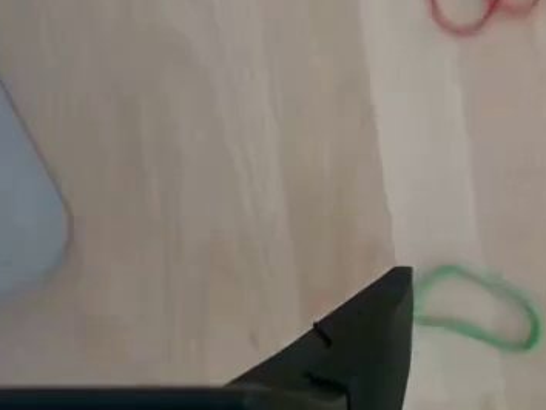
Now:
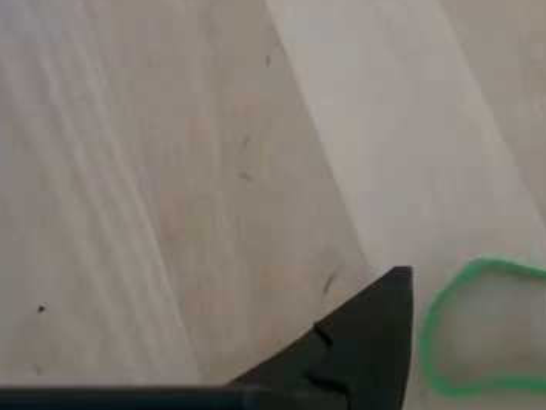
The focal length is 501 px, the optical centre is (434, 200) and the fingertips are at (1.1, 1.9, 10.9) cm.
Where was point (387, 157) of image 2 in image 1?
[417, 197]
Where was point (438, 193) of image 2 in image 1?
[438, 223]
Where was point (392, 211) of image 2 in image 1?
[413, 227]
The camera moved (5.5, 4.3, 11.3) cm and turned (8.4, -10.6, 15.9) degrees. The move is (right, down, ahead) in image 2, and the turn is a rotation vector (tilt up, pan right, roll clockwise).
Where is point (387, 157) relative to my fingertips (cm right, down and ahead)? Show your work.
Same point in image 1: (417, 197)
Lens distortion: small
Without the rotation = (417, 197) rotated by (-8.4, 10.6, -15.9) degrees = (520, 262)
Shift in x = 520 - 387 = 133 px
Pixels from centre = 520 - 434 = 86 px
Depth = (focal length * move right - pixels from centre * move ahead) / shift = (501 * 5.5 - 86 * 11.3) / 133 = (2755.5 - 971.8) / 133 = 1783.7 / 133 = 13.4 cm
Right of the camera = (x - centre x) * depth / focal length = (387 - 434) * 13.4 / 501 = -1.3 cm
Down from the camera = (y - centre y) * depth / focal length = (157 - 200) * 13.4 / 501 = -1.2 cm
Offset = (right, down, depth) - fingertips = (-1.3, -1.2, 13.4) - (1.1, 1.9, 10.9) = (-2.4, -3.1, 2.5) cm
Between the fingers? no
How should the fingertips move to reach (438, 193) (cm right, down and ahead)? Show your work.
Same point in image 1: (438, 223)
Lens distortion: small
Without the rotation = (438, 223) rotated by (-8.4, 10.6, -15.9) degrees = (549, 283)
Shift in x = 549 - 438 = 111 px
Pixels from centre = 549 - 434 = 115 px
Depth = (focal length * move right - pixels from centre * move ahead) / shift = (501 * 5.5 - 115 * 11.3) / 111 = (2755.5 - 1299.5) / 111 = 1456 / 111 = 13.1 cm
Right of the camera = (x - centre x) * depth / focal length = (438 - 434) * 13.1 / 501 = 0.1 cm
Down from the camera = (y - centre y) * depth / focal length = (193 - 200) * 13.1 / 501 = -0.2 cm
Offset = (right, down, depth) - fingertips = (0.1, -0.2, 13.1) - (1.1, 1.9, 10.9) = (-1.0, -2.1, 2.2) cm
Between the fingers? no
